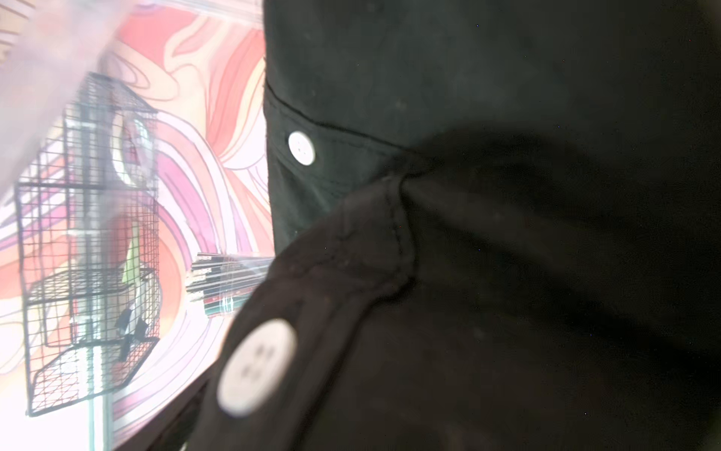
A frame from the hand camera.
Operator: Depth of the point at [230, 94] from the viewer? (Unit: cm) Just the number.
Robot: 46.5
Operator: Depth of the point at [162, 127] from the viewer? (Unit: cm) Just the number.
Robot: 44.0
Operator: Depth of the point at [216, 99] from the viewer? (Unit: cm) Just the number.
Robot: 46.0
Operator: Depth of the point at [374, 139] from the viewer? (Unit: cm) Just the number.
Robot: 8.4
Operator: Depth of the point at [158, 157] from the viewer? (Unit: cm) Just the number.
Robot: 44.2
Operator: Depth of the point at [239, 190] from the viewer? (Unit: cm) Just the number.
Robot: 48.3
